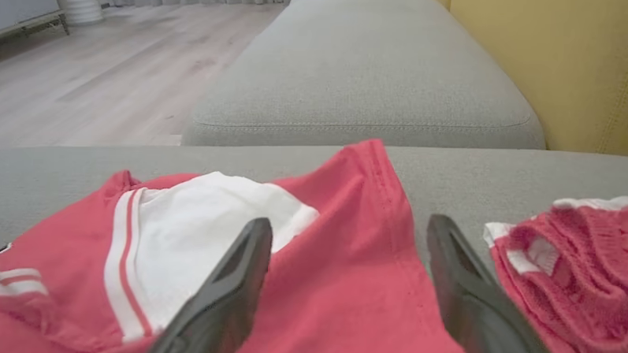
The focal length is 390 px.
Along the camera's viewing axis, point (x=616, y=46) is 0.450 m out.
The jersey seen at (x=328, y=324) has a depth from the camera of 0.208 m.
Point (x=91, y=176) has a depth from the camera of 0.377 m.
